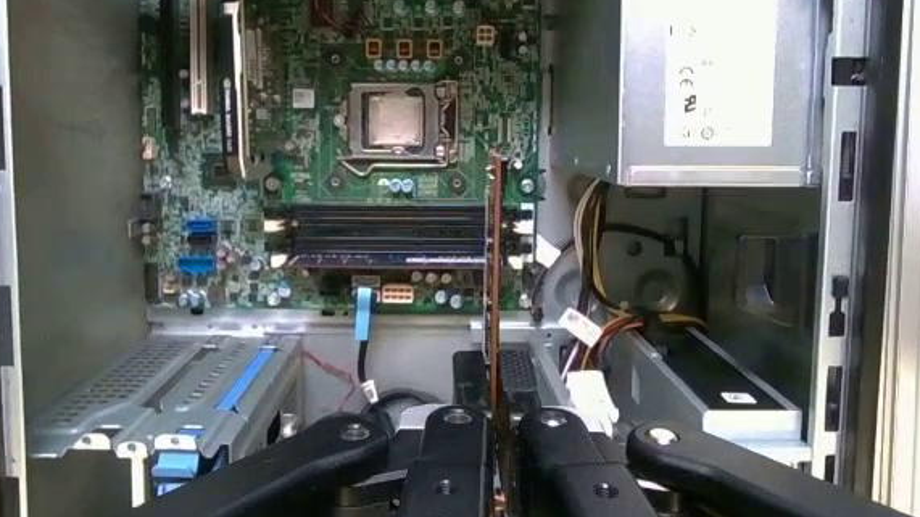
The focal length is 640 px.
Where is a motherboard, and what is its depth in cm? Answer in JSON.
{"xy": [335, 90], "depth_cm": 39.0}
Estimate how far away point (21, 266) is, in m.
0.28
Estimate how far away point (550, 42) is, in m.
0.40
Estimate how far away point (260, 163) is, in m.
0.35
